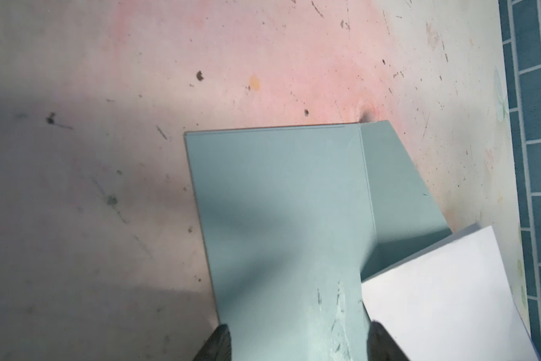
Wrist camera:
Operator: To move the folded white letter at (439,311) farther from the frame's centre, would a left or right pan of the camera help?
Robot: Left
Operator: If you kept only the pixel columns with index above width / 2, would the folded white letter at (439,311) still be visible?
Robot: Yes
